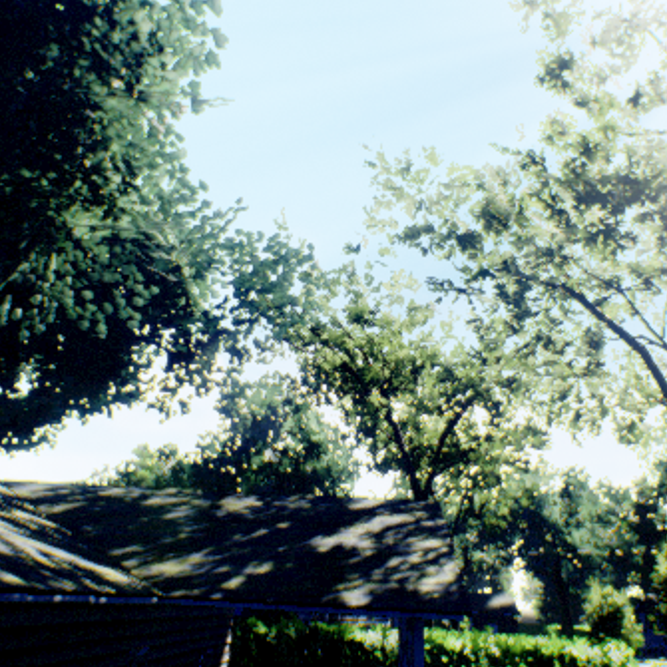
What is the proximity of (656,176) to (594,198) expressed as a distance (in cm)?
298

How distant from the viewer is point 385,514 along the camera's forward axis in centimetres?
1378

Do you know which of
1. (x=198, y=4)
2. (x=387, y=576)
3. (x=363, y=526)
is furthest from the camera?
(x=198, y=4)

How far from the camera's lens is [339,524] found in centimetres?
1296

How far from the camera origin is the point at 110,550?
36.6 feet

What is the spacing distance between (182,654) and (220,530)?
13.6ft

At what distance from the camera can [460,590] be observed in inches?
382

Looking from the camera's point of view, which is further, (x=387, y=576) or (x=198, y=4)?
(x=198, y=4)

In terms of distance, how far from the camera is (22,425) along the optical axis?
24.3m

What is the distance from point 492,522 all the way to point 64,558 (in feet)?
154

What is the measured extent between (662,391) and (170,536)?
1867cm

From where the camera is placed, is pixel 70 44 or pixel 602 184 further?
pixel 602 184

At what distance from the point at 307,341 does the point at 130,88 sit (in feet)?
65.1

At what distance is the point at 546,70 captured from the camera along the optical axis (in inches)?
783

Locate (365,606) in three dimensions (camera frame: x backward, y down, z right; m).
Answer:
(-9.09, 3.75, 0.47)

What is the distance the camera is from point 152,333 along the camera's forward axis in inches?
914

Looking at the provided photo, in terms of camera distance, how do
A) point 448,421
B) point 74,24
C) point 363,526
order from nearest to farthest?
point 363,526 → point 74,24 → point 448,421

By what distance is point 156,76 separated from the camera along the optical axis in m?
16.3

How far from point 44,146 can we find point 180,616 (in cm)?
1156

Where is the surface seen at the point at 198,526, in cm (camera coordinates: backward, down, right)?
(-1263, 366, -256)

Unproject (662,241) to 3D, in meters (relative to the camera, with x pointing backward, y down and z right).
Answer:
(-22.46, -3.39, 11.98)

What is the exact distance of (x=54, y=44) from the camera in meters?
17.4

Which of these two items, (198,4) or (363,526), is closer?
(363,526)
